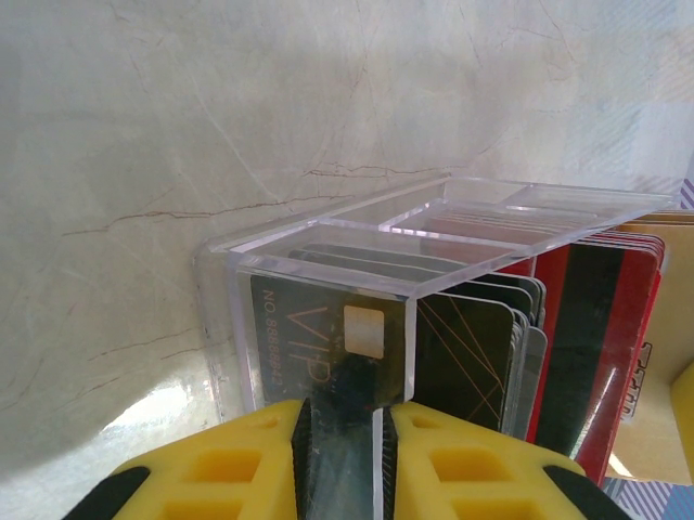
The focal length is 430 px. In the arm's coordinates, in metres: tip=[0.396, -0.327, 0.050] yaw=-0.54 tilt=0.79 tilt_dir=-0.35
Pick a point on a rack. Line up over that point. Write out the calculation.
Rack: pixel (434, 217)
Where the gripper would land: (344, 422)
Gap right in the image ~ 0.055 m
Gap up in the image ~ 0.035 m
Image right, in the arm's axes = (cos(yaw), sin(yaw)) = (cos(-0.54), sin(-0.54)) = (0.858, -0.514)
Image up, in the arm's axes = (-sin(yaw), cos(yaw)) = (0.514, 0.858)
Move = gap right * image right + gap up * image up = 0.055 * (0.858, -0.514) + 0.035 * (0.514, 0.858) = (0.065, 0.002) m
Goal = tip + move = (0.396, -0.327) + (0.065, 0.002) = (0.461, -0.325) m
Length of the move = sqrt(0.065**2 + 0.002**2) = 0.065 m
Lined up before the move (within 0.02 m)? 0.065 >= 0.02, so no
